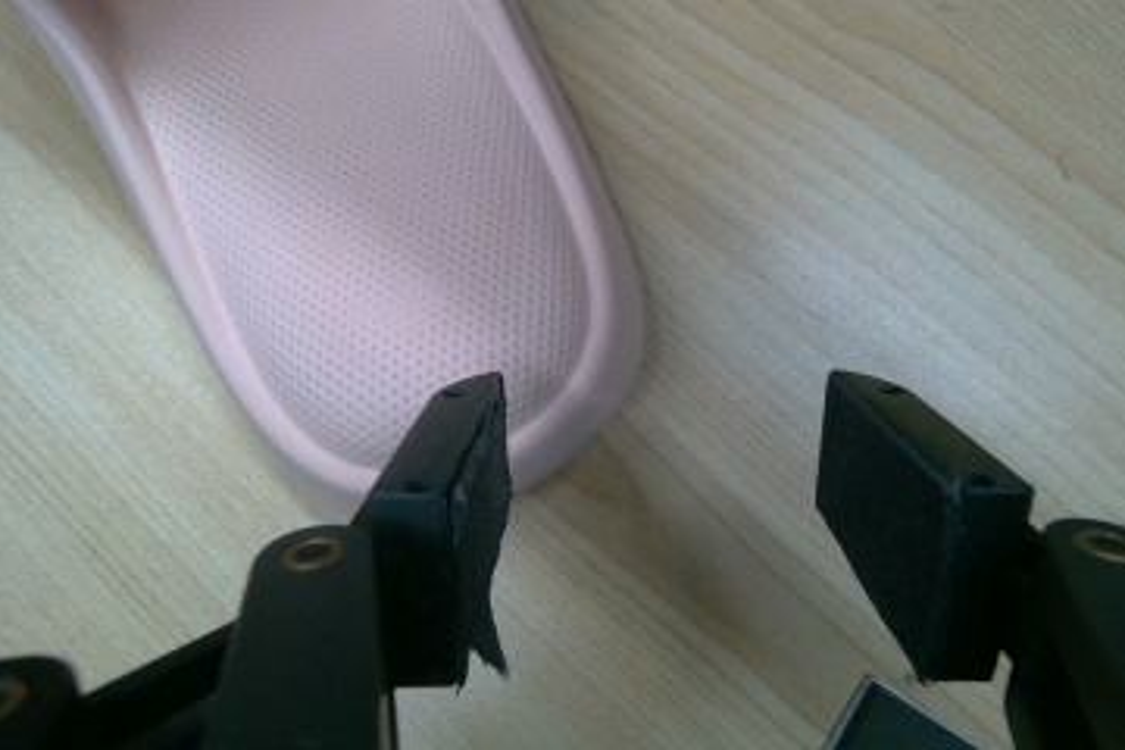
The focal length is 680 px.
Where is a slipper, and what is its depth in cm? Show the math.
Location: (339, 135)
Opposite edges: (178, 296), (553, 91)
Apparent size = √((553 − 178)² + (296 − 91)²) = 427 px
Real size ≈ 8.5 cm
Distance = focal length × real size ÷ apparent size = 680 × 8.5 ÷ 427 = 13.5 cm
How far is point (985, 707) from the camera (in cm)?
14.2
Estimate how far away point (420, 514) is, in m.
0.07
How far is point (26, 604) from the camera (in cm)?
14.6
